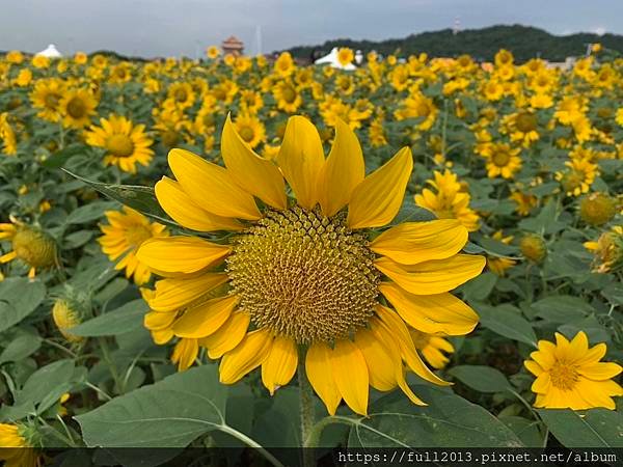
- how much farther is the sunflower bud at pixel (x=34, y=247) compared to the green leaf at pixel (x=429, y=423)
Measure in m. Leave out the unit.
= 0.396
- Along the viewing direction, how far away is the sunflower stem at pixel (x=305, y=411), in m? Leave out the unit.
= 0.589
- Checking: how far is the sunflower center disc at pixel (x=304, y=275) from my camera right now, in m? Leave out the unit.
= 0.513
